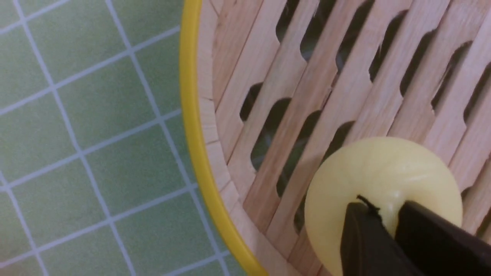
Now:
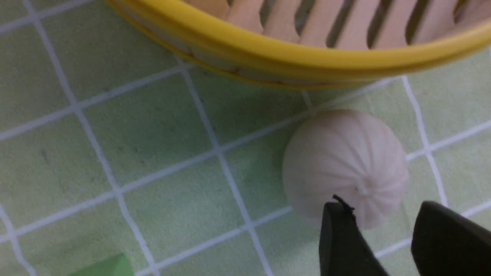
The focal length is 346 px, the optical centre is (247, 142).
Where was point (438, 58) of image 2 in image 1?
out of view
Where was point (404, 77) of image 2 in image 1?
out of view
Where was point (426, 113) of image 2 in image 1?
out of view
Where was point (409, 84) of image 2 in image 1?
out of view
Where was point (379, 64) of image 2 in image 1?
out of view
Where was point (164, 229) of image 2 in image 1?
out of view
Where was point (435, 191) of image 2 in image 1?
out of view
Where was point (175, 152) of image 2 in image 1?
out of view
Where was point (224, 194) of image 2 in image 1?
out of view
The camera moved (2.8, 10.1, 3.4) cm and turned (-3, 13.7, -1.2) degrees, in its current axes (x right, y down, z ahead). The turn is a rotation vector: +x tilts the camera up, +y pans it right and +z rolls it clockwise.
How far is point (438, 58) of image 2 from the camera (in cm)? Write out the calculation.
In image 1: out of view, so can't triangulate
Estimated depth ≈ 10.2 cm
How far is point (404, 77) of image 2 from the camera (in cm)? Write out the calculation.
In image 1: out of view, so can't triangulate
Estimated depth ≈ 16.6 cm
